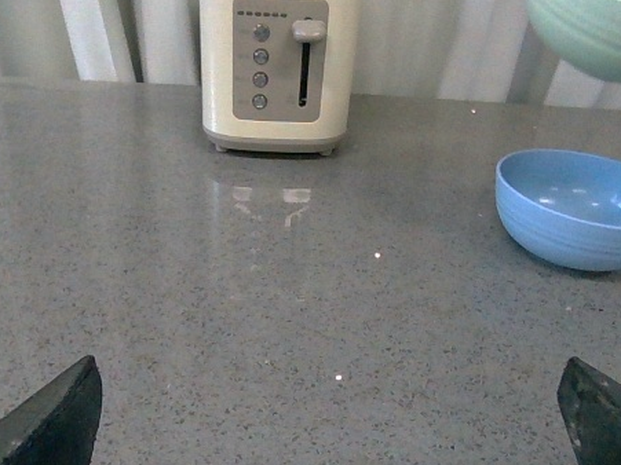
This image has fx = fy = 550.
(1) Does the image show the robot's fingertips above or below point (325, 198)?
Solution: Below.
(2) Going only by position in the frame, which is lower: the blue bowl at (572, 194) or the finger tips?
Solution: The finger tips.
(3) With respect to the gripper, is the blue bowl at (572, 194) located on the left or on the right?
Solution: Right.
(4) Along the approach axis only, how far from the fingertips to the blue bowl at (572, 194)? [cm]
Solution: 35 centimeters.
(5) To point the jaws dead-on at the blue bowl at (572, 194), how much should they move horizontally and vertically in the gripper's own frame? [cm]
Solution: Right 24 centimeters, down 11 centimeters.
